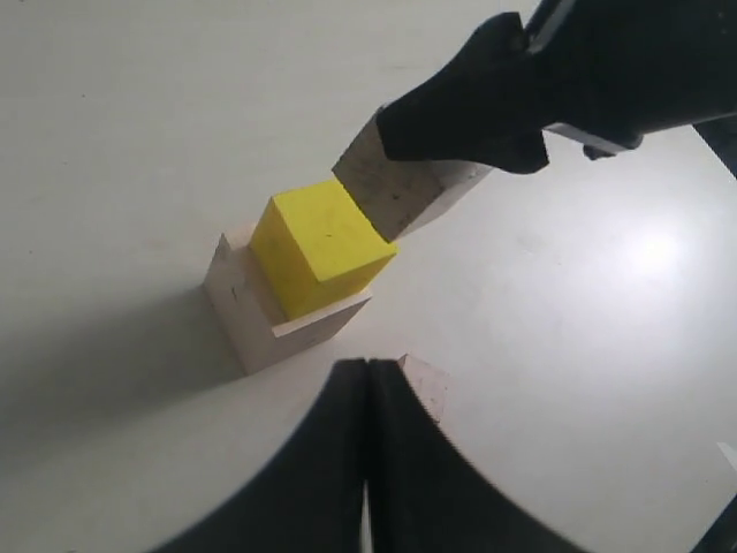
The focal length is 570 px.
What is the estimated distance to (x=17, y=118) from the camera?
1.467 ft

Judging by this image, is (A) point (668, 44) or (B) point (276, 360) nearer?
(A) point (668, 44)

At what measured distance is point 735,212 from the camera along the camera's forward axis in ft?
2.607

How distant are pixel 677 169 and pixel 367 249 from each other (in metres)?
0.629

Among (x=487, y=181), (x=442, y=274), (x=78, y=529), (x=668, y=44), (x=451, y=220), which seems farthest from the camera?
(x=487, y=181)

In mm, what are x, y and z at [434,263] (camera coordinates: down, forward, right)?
(12, 538, 65)

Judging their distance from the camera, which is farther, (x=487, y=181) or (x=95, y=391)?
(x=487, y=181)

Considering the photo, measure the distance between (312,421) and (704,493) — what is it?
22.79 inches

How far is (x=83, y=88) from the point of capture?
483 millimetres

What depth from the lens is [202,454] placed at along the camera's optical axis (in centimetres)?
37.9

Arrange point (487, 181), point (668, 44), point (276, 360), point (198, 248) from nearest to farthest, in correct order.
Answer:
point (668, 44)
point (276, 360)
point (198, 248)
point (487, 181)

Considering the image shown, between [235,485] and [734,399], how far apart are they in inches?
20.84

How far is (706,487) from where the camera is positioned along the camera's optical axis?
534 millimetres

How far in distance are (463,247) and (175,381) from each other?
299 millimetres

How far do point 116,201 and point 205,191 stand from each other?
6.9cm

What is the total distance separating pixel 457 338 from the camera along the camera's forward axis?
50.5cm

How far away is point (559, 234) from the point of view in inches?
24.70

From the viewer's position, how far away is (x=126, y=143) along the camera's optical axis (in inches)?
18.62

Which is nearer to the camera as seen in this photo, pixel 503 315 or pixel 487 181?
pixel 503 315

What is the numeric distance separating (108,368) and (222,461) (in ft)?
0.323

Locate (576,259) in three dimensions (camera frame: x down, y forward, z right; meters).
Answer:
(0.010, 0.617, 0.227)

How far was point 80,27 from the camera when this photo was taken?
1.685 feet

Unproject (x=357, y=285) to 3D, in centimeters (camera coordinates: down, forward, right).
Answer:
(2.3, 37.0, -0.6)
